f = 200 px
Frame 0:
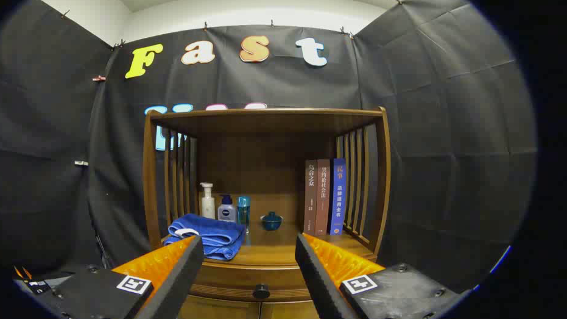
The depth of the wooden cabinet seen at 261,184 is 29.3 in.
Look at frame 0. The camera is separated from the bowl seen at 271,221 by 24.3 in.
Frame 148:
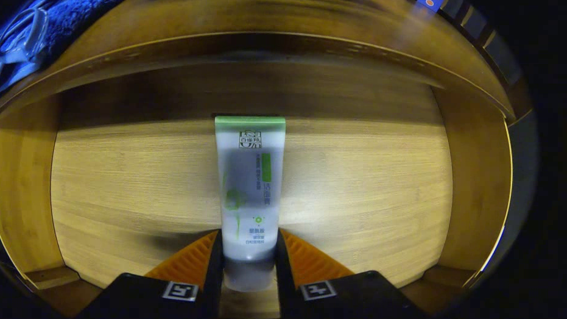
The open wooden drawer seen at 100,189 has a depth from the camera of 4.9 in.
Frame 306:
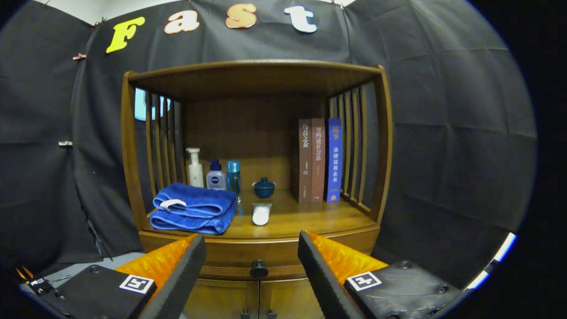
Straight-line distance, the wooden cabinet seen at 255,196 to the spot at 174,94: 17.5 in.
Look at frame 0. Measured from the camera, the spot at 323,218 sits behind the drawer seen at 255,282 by 8.9 in.
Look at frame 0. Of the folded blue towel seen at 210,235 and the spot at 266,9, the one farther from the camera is the spot at 266,9.
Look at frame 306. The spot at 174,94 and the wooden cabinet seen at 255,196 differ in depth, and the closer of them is the spot at 174,94.
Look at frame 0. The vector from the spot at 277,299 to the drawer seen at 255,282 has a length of 3.2 in.
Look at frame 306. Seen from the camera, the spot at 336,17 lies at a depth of 42.7 in.
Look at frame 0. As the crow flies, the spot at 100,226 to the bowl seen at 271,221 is 46.5 in.
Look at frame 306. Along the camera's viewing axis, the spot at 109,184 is 34.3 in out.
